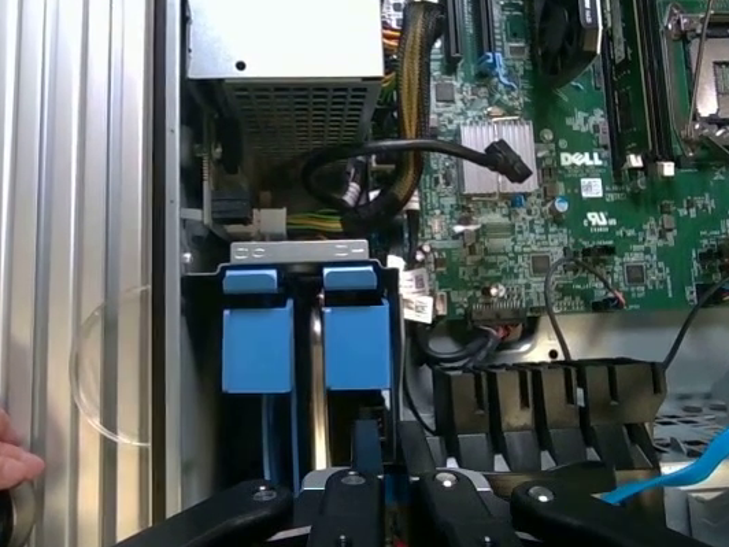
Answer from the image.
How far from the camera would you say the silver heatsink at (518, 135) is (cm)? From where the picture was taken, the silver heatsink at (518, 135) is about 32.3cm away.
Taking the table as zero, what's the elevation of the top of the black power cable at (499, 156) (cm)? The top of the black power cable at (499, 156) is 9.3cm above the table.
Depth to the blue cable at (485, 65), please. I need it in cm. The distance from the camera to the blue cable at (485, 65) is 32.6cm.
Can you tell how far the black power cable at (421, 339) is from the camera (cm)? The distance between the lens and the black power cable at (421, 339) is 31.4cm.
